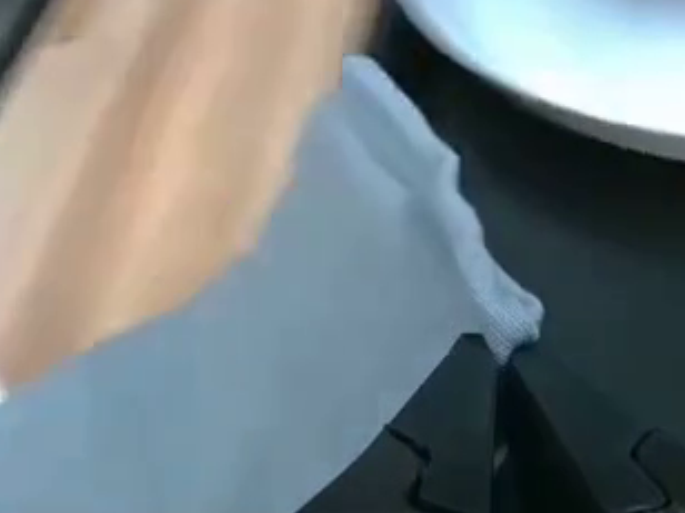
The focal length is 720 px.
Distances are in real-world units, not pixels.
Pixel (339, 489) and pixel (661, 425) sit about 11.8 cm from each other.
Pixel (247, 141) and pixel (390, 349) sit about 15.5 cm from each other.
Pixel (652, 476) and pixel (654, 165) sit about 15.5 cm from each other.
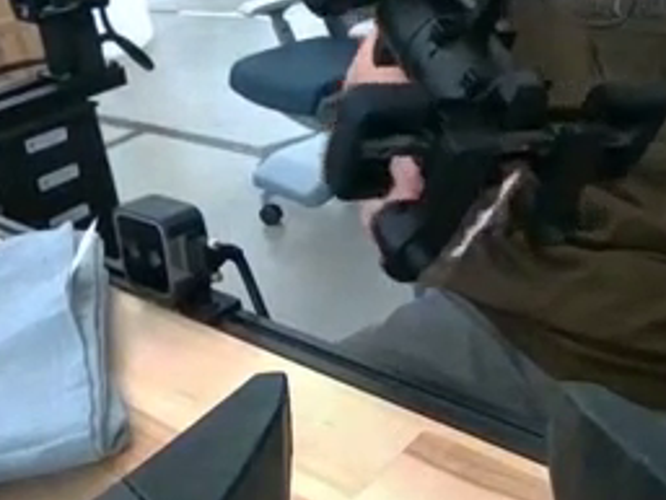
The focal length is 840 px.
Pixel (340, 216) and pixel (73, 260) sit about 197.0 cm from each other.
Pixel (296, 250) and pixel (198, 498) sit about 217.4 cm from each other.
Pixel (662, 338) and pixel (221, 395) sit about 27.8 cm from each other.
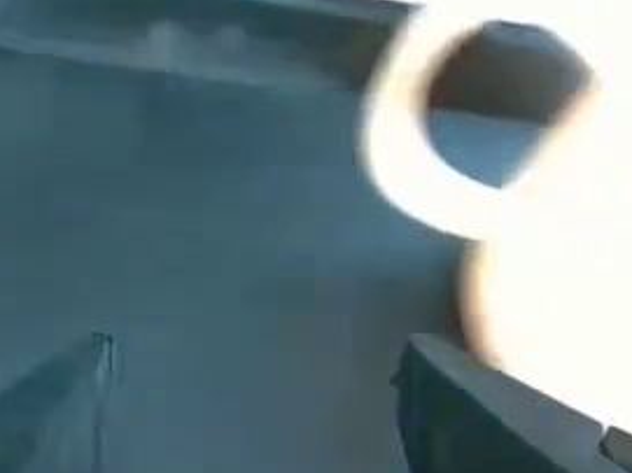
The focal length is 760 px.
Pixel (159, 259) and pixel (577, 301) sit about 10.0 cm from each other.
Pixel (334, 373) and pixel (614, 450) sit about 11.3 cm from each other.
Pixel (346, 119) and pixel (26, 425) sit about 17.5 cm from each other.
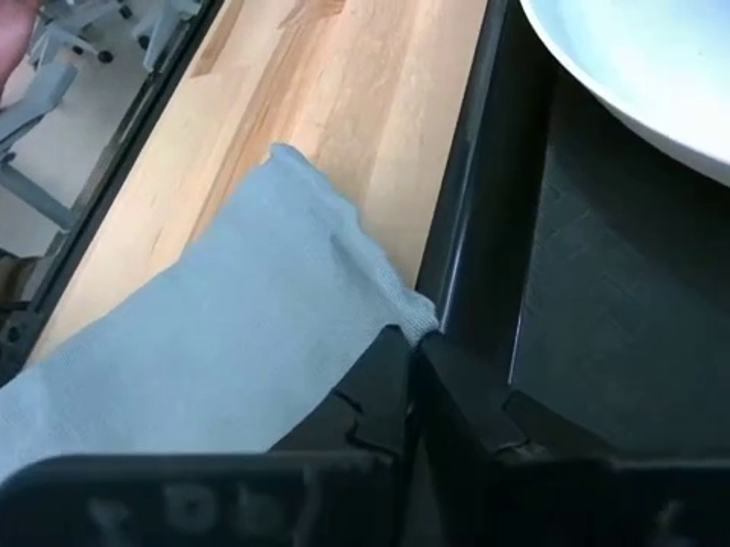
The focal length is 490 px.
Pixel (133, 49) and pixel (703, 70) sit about 316.7 cm from each other.
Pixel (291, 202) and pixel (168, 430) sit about 8.4 cm from each other.
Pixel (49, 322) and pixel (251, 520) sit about 23.3 cm from each other.
